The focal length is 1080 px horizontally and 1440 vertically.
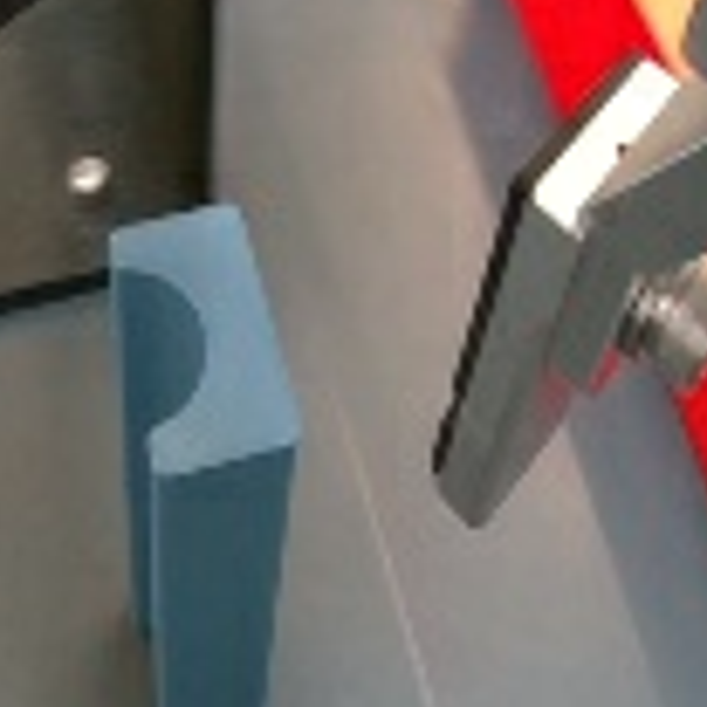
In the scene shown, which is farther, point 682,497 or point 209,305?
point 682,497

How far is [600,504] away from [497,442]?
173 mm

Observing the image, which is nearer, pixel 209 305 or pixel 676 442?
pixel 209 305

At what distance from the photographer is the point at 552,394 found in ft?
0.398

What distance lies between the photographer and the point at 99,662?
0.812 feet

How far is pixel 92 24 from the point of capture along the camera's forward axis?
1.110 ft

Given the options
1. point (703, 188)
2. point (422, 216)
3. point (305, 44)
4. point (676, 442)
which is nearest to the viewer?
point (703, 188)

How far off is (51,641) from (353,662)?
0.072 metres

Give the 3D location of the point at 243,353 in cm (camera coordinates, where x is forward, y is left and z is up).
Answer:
(17.1, 1.8, 0.0)

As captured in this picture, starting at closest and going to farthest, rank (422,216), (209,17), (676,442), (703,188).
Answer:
1. (703,188)
2. (209,17)
3. (676,442)
4. (422,216)

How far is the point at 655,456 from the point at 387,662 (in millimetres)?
87

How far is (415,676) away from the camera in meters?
0.259

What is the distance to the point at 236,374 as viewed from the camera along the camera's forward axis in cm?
16.8

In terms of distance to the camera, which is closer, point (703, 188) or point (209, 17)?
point (703, 188)

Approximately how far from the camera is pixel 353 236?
321 mm

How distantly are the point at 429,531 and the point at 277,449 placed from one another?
0.396ft

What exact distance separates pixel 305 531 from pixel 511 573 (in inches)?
2.01

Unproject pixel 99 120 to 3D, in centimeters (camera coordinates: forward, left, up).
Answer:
(32.0, 7.7, 5.3)

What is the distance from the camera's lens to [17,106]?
1.043ft

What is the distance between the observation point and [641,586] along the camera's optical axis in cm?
28.0

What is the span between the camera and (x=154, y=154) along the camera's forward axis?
0.316 meters

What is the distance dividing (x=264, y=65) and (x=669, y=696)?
0.609 ft

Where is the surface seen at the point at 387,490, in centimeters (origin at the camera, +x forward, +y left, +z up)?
(28.2, -0.8, -2.7)
